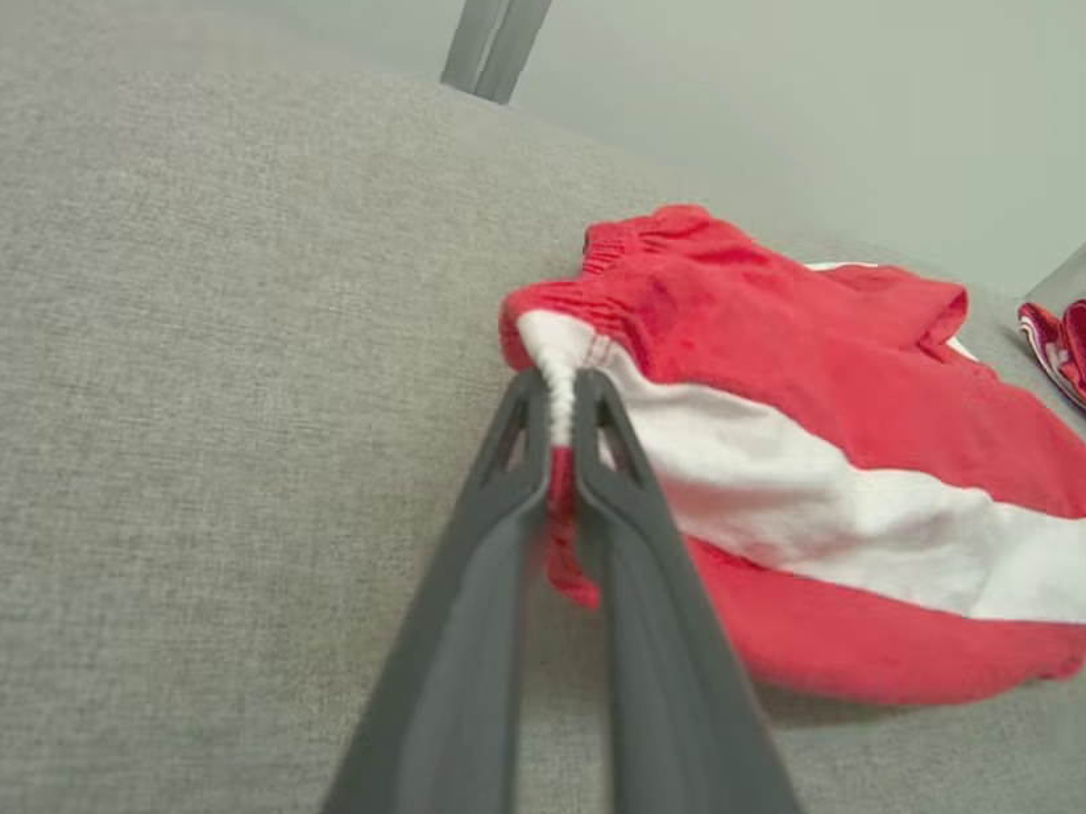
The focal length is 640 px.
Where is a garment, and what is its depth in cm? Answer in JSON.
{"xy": [924, 545], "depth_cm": 17.7}
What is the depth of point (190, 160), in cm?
22.0
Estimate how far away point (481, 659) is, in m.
0.06
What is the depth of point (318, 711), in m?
0.13
